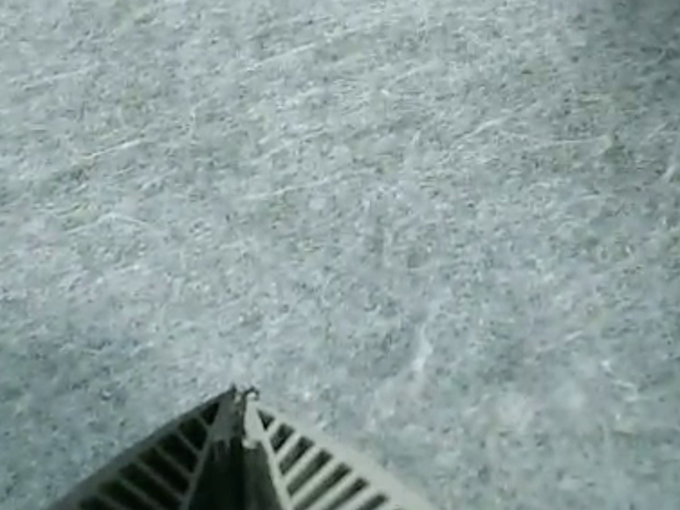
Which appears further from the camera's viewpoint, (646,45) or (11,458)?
(646,45)

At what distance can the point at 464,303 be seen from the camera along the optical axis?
0.186 metres

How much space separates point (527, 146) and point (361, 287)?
0.053 metres

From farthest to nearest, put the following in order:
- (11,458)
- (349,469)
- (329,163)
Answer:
(329,163), (11,458), (349,469)

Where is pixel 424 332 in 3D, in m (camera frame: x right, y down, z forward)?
(0.019, 0.017, 0.183)

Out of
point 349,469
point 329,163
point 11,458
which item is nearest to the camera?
point 349,469

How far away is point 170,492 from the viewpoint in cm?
10.2

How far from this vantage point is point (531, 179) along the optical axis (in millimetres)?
196

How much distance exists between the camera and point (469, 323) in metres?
0.184

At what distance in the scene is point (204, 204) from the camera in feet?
0.642

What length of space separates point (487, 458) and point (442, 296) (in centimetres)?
3.7

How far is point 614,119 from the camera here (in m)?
0.200

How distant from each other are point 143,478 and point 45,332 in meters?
0.093

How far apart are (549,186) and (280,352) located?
0.074 m

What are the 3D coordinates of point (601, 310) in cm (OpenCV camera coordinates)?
(5.8, 1.3, 18.4)

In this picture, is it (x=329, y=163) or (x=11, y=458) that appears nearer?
(x=11, y=458)

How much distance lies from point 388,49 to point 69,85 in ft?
0.270

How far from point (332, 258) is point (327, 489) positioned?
0.090 meters

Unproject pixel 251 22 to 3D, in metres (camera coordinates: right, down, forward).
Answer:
(-0.023, -0.060, 0.213)

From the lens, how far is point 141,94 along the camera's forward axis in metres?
0.207

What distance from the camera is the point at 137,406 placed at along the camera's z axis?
0.179 m

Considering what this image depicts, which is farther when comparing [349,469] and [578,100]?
[578,100]

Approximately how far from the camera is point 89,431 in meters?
0.178
